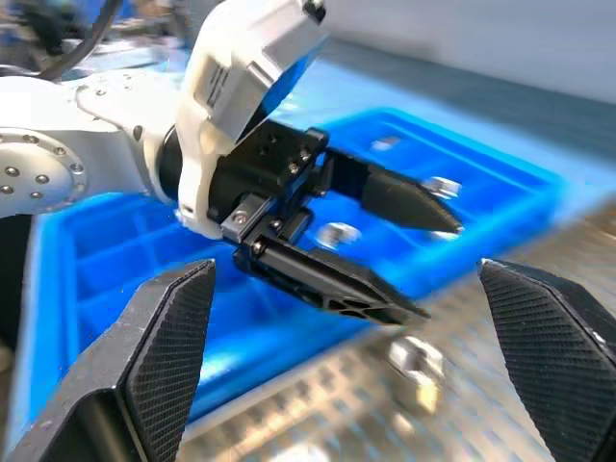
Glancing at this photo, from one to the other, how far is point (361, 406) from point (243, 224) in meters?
0.131

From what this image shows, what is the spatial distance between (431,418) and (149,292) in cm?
18.6

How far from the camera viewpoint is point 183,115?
0.141m

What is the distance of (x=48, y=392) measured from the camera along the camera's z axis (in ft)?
0.604

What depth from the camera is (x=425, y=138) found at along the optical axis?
0.383 m

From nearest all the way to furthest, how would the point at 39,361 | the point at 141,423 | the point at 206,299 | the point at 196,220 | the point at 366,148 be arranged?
1. the point at 141,423
2. the point at 206,299
3. the point at 196,220
4. the point at 39,361
5. the point at 366,148

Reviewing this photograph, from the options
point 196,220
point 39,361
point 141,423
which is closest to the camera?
point 141,423

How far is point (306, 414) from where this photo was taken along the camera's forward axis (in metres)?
0.211

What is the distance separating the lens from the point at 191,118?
0.459 ft

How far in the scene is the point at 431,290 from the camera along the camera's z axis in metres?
0.245

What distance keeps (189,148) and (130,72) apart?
0.244 ft

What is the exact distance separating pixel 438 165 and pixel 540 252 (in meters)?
0.116

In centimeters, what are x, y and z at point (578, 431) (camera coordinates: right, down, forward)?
(4.9, 3.5, 6.7)

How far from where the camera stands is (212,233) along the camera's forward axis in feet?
0.603

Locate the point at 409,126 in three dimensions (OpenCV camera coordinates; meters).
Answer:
(0.114, -0.113, 0.399)

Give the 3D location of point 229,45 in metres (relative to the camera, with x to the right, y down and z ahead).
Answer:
(-0.022, -0.058, 0.116)

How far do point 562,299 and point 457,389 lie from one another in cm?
16.7

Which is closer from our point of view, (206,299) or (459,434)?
(206,299)

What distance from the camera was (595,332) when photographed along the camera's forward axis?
0.066m

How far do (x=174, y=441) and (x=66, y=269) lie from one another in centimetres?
24.2

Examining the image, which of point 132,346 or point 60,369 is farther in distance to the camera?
point 60,369

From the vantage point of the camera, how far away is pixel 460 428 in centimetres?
20.1

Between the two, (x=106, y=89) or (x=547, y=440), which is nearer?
(x=547, y=440)
